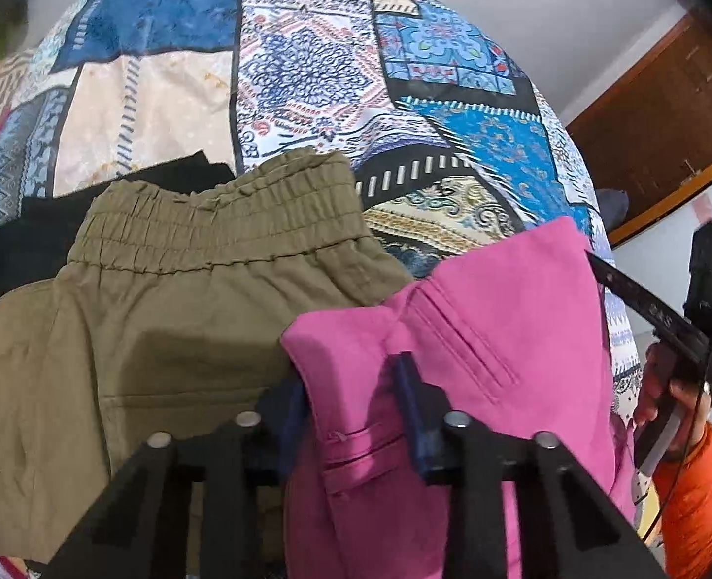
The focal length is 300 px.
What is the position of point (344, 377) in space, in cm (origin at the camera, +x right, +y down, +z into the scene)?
(-0.4, 2.9, 9.6)

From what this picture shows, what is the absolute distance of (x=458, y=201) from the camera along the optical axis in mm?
168

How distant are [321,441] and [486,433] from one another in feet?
0.173

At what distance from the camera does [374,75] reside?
0.927ft

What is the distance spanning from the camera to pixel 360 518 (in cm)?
7.9

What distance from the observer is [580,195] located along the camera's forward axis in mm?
314

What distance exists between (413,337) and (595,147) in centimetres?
219.0

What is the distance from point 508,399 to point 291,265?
0.353ft

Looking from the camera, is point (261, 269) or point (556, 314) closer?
point (556, 314)

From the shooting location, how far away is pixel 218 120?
21.6cm

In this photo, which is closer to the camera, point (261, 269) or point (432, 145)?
point (261, 269)

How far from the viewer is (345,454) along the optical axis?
8.8 cm

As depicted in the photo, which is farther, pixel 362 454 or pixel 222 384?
pixel 222 384

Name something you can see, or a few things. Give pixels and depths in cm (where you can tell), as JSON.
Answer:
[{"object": "pink pants", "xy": [475, 343], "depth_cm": 10.1}, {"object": "olive pants", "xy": [179, 284], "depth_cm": 12.4}, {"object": "black garment", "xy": [16, 244]}]

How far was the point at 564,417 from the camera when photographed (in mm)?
94

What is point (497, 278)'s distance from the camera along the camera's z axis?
11.2cm

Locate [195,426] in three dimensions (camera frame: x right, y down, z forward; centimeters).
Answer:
(-6.8, 5.9, 10.7)

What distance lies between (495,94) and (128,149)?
0.419 m
